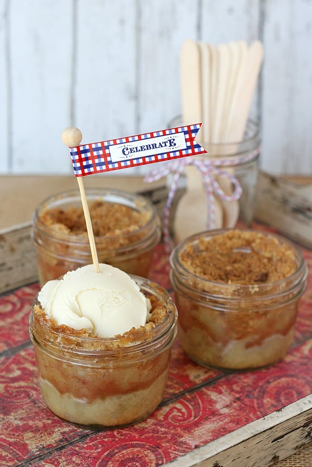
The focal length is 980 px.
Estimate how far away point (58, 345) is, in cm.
60.8
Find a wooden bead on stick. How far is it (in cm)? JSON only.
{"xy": [73, 142], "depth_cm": 60.8}
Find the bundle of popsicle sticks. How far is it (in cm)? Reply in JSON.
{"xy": [218, 116], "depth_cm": 79.5}
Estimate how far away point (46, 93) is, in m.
0.983
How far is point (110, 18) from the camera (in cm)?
95.2
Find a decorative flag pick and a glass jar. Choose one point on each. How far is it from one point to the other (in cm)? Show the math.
Decorative flag pick: pixel (126, 157), depth ≈ 61.6 cm
Glass jar: pixel (104, 368), depth ≈ 60.4 cm
Difference across the image ≈ 13.2 cm
Depth difference = 61.6 - 60.4 = 1.2 cm
Straight-line distance = √(difference across the image² + depth difference²) = √(13.2² + 1.2²) = 13.3 cm
